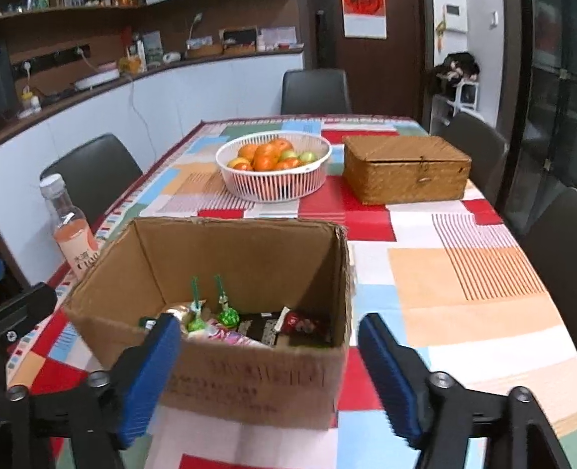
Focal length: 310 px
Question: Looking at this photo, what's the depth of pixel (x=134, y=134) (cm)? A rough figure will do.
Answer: 145

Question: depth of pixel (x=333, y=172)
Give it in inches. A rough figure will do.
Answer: 28

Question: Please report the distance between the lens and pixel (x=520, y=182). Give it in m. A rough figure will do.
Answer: 1.52

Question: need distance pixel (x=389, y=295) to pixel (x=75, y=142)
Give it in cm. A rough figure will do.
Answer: 127

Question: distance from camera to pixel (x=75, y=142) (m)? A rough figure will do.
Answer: 1.02

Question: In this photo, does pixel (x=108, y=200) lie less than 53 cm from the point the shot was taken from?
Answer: No

